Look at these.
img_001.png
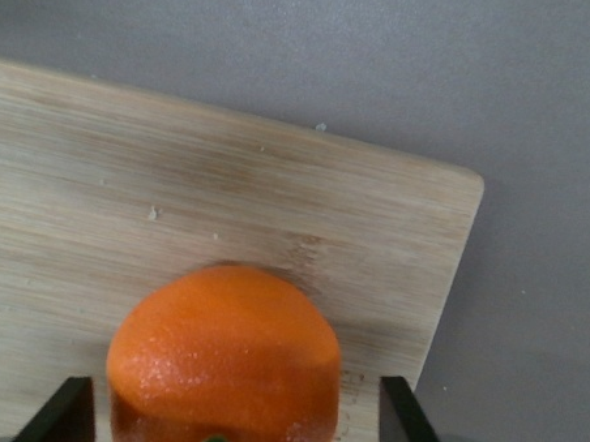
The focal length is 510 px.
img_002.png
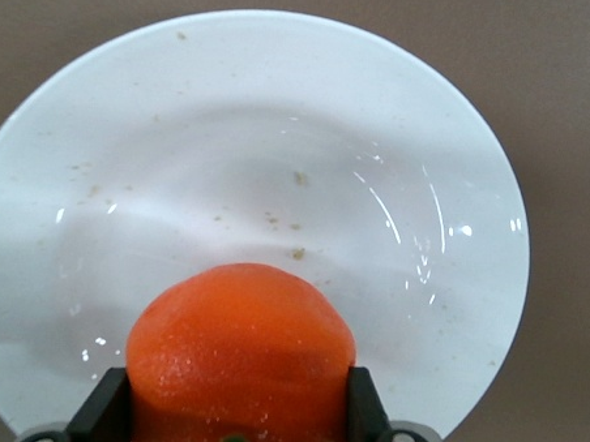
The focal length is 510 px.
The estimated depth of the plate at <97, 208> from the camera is 200mm.
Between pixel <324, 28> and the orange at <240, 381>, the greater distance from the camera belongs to pixel <324, 28>.
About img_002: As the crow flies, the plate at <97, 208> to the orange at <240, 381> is 103mm.
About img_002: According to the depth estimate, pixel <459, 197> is 206mm from the camera.
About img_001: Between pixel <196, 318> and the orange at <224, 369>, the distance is 17mm.
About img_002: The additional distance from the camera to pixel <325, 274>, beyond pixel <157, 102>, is 44mm.
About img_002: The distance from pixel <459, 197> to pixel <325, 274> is 65mm.
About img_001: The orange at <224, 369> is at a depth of 135mm.
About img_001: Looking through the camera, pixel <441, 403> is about 220mm away.
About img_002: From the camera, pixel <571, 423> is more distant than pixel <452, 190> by 90mm.
